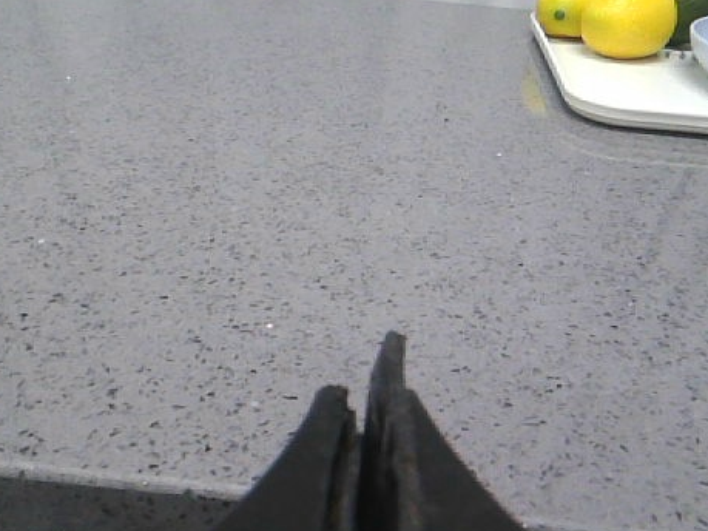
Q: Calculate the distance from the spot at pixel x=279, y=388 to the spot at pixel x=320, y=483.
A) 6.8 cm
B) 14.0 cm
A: B
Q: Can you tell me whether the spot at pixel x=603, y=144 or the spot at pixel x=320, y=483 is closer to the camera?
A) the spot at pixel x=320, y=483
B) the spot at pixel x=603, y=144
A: A
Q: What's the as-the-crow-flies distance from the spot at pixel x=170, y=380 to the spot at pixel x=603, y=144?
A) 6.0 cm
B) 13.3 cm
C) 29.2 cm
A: C
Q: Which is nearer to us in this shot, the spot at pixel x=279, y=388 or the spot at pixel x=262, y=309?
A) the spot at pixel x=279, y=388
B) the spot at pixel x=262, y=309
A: A
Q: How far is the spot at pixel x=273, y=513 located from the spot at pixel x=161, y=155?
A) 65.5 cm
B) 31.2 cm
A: B
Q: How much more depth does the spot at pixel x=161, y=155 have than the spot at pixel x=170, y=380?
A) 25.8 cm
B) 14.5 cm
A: B
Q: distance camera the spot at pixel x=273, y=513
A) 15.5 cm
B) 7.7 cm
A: B
